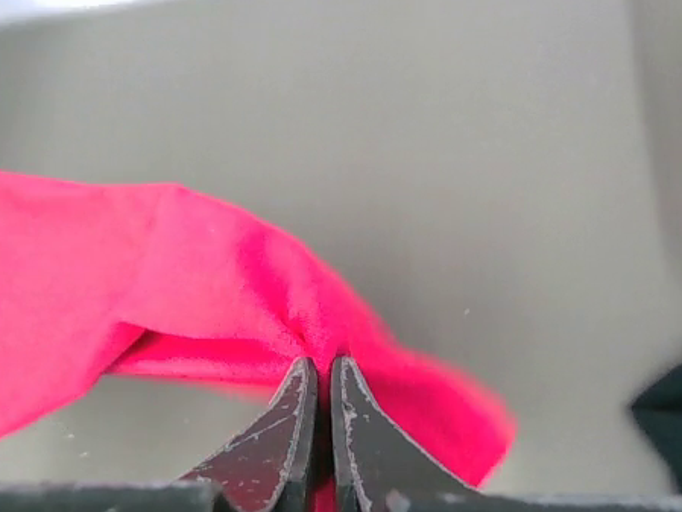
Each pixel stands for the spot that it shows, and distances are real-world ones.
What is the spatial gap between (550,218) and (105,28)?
1.766ft

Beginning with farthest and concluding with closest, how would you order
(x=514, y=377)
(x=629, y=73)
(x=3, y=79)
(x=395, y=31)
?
(x=3, y=79)
(x=395, y=31)
(x=629, y=73)
(x=514, y=377)

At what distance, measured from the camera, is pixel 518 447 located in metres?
0.371

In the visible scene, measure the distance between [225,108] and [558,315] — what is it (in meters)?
0.359

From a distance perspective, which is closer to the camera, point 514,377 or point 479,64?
point 514,377

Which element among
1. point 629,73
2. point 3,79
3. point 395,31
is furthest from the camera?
point 3,79

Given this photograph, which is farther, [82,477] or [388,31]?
[388,31]

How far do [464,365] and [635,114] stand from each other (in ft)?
0.771

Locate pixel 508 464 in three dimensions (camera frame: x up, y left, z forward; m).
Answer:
(-0.132, -0.106, 0.369)

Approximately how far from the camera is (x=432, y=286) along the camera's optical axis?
17.19 inches

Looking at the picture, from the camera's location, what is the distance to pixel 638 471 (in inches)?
13.67

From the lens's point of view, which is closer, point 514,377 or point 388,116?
point 514,377

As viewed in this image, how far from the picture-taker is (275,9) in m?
0.618

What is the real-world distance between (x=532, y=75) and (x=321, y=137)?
183 millimetres

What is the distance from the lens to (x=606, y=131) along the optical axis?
45.5cm

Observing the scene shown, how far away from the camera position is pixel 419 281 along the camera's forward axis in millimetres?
441

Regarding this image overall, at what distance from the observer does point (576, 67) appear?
48.9 centimetres

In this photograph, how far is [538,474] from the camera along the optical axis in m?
0.361

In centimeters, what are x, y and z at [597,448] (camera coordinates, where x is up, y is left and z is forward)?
(-11.9, -15.9, 35.9)

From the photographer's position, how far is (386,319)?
43.4 cm

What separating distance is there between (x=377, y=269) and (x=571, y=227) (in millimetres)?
144

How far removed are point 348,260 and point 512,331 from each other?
136 mm

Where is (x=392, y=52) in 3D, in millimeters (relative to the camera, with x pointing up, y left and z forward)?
(184, -47, 550)
